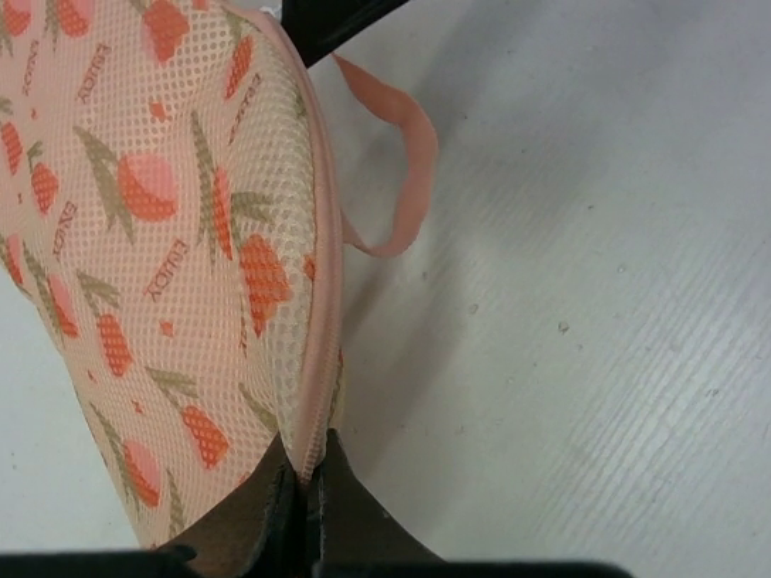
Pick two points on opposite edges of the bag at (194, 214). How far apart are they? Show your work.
Physical size ≈ 18.6 cm
Endpoints: (32, 302), (410, 98)
Size in pixels = √((410 − 32)² + (302 − 98)²) = 430 px
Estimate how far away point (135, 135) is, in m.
0.188
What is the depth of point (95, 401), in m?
0.213
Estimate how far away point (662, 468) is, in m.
0.203
